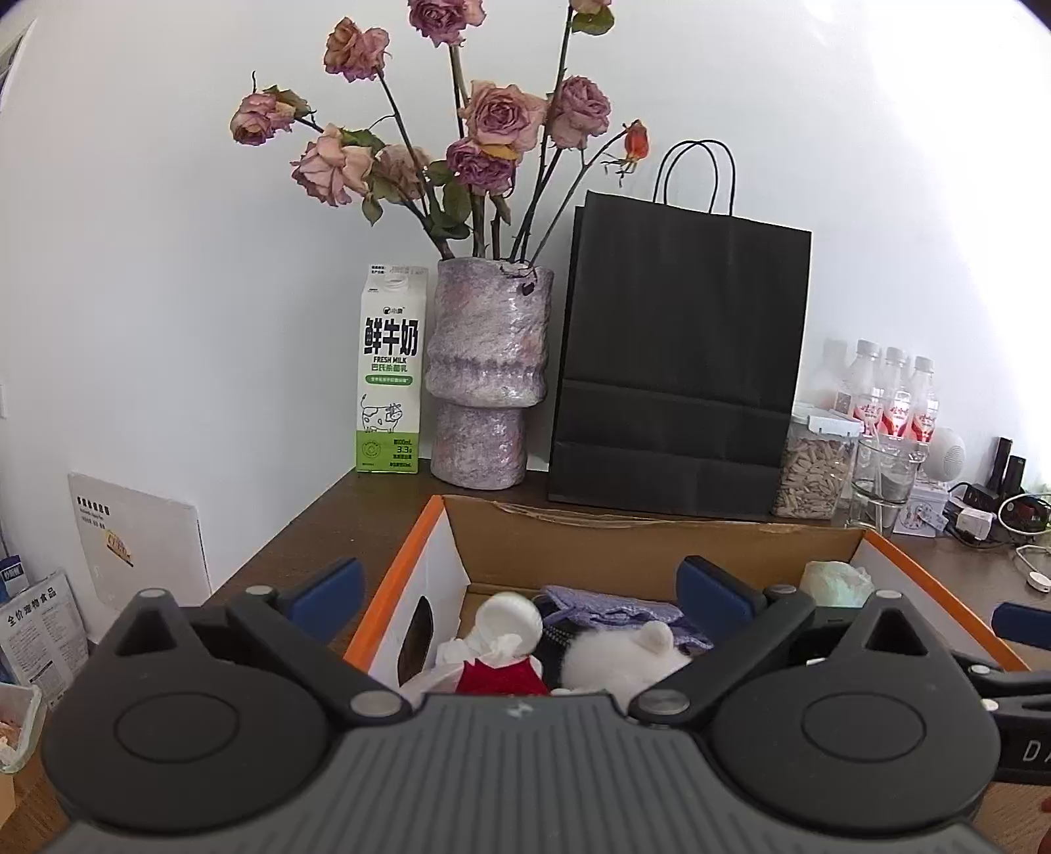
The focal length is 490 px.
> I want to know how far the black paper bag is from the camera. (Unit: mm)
478
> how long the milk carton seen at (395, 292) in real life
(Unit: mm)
235
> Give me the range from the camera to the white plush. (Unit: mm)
172
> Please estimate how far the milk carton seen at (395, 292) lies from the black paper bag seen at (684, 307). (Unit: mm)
308
